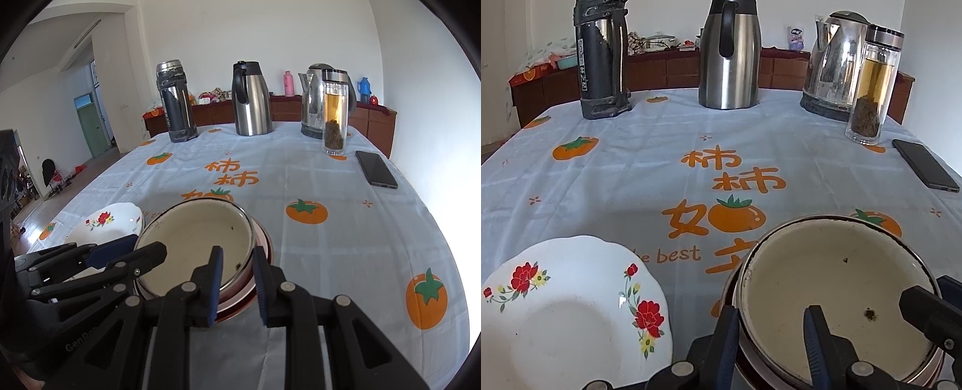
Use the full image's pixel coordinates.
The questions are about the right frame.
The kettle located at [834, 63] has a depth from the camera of 533 millimeters.
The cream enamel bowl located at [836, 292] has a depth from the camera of 151 millimeters.
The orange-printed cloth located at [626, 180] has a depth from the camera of 356 millimeters.
